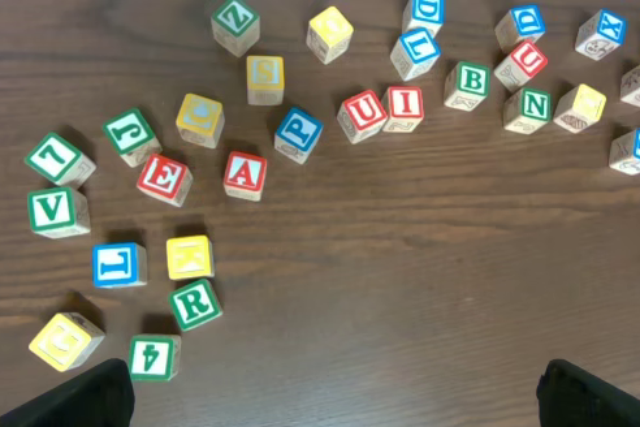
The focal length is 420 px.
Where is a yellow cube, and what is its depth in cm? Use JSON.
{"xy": [189, 249], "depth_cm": 31.8}
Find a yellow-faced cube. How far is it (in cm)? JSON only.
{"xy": [200, 119], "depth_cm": 33.6}
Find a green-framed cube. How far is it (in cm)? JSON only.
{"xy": [128, 130], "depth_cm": 32.5}
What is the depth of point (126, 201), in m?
0.35
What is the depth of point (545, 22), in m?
0.44
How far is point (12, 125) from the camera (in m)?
0.34
